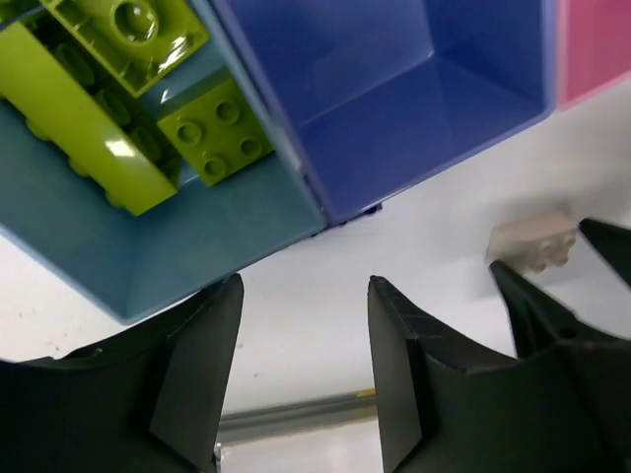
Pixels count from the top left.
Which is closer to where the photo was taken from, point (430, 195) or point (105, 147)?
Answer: point (105, 147)
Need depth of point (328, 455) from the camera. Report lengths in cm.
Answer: 38.8
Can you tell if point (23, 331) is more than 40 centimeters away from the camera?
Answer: nope
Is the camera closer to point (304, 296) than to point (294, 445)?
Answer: yep
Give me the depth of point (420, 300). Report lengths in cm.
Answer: 27.7
